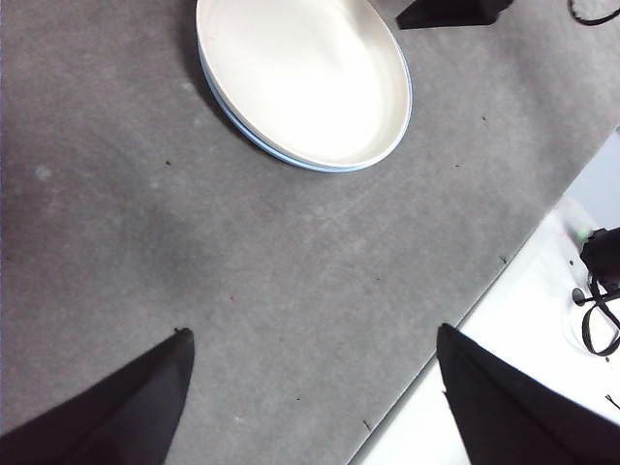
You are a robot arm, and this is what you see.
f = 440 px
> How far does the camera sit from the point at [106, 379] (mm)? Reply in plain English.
In this image, the depth of the point at [106, 379] is roughly 93 millimeters.
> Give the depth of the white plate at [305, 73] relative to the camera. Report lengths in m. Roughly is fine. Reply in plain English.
The white plate at [305, 73] is at a depth of 0.40 meters.
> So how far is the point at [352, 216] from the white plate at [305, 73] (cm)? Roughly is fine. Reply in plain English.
The point at [352, 216] and the white plate at [305, 73] are 14 centimeters apart.
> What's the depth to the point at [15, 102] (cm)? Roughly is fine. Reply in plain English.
The point at [15, 102] has a depth from the camera of 29 centimeters.
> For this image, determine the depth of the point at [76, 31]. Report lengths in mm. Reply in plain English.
The distance from the camera to the point at [76, 31] is 324 millimeters.
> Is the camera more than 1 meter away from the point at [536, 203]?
no
